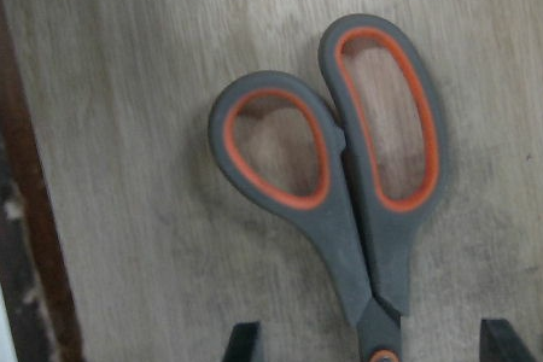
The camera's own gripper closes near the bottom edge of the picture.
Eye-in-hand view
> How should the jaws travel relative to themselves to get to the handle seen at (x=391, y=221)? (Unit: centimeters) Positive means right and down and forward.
[+0.9, -2.9, +3.6]
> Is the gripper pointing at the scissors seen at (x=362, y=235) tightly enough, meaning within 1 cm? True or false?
False.
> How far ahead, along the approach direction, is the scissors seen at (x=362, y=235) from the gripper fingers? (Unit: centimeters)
3.8
